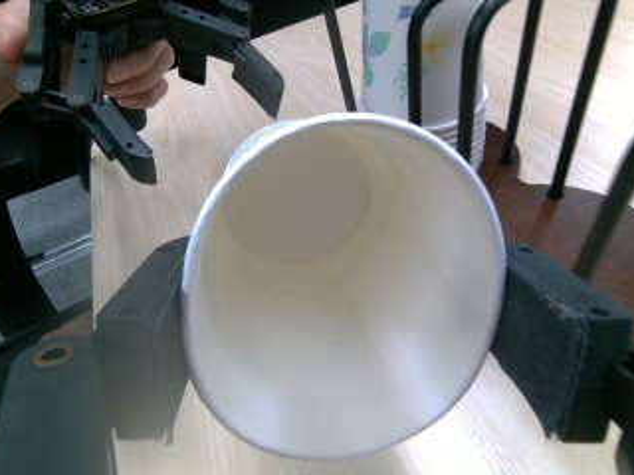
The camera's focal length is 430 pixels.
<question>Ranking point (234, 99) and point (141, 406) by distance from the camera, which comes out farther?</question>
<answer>Point (234, 99)</answer>
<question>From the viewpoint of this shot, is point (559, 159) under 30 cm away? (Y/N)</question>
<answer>Y</answer>
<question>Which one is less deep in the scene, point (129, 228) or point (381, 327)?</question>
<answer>Point (381, 327)</answer>
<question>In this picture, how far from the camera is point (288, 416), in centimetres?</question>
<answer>~8.8 cm</answer>
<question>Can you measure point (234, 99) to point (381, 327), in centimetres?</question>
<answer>~35.4 cm</answer>
